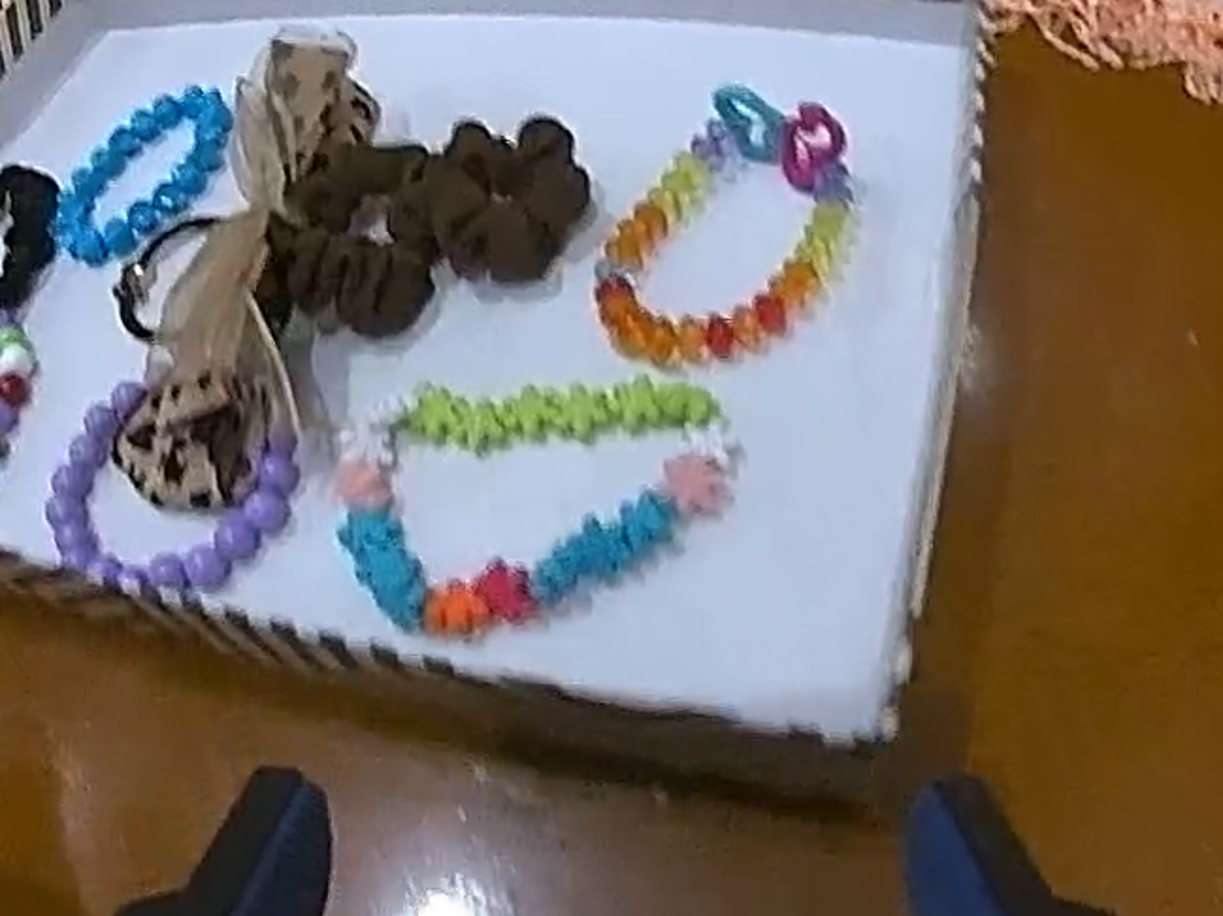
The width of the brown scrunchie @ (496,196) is 0.039 m.
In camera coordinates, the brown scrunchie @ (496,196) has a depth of 0.277 m.
